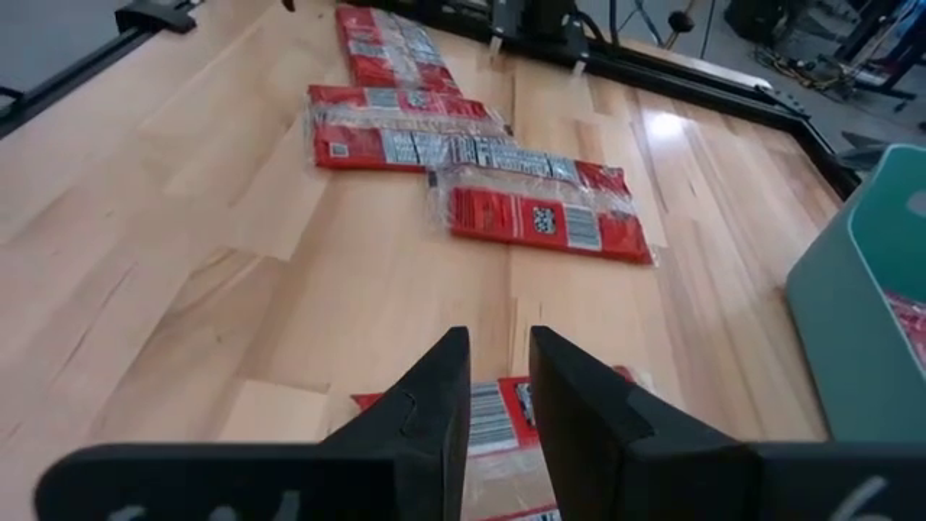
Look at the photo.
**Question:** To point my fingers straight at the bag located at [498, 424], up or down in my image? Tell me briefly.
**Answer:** Direction: down.

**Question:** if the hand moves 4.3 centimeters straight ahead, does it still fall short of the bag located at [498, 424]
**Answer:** Yes.

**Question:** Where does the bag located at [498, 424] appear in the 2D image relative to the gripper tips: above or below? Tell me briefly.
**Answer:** The bag located at [498, 424] appears below the gripper tips in the 2D image.

